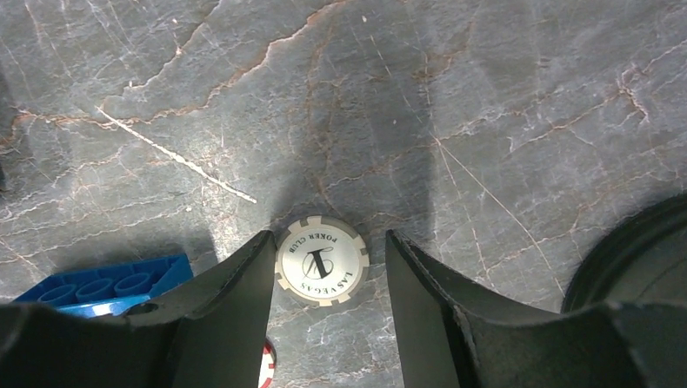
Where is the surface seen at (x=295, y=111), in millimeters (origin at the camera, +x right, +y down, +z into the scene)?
(-18, -31, 140)

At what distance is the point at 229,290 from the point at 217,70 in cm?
8.6

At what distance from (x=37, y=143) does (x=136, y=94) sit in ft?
0.152

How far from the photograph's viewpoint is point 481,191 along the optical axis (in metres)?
0.149

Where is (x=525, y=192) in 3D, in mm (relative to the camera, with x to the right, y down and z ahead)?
(72, -1, 149)

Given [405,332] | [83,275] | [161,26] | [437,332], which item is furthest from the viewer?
[83,275]

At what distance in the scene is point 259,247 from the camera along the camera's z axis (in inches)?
4.60

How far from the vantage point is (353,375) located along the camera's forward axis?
0.176 m

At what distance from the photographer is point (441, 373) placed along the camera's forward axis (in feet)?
0.240

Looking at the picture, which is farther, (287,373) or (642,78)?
(287,373)

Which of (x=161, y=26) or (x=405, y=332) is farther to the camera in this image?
(x=161, y=26)

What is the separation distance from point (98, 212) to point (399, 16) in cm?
14.1

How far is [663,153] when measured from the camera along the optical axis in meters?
0.145

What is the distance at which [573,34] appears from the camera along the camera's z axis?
13.2cm

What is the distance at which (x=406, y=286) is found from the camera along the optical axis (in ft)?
0.349

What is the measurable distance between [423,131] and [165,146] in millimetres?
99

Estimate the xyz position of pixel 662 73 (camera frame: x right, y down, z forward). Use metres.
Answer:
(0.114, -0.043, 0.136)

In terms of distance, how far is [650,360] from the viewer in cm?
3.2

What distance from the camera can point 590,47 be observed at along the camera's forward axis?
0.134m

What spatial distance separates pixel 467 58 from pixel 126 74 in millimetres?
124

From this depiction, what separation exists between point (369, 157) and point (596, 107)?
0.085 m

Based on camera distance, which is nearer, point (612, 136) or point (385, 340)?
point (612, 136)

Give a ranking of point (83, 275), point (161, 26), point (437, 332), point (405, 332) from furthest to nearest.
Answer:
1. point (83, 275)
2. point (161, 26)
3. point (405, 332)
4. point (437, 332)
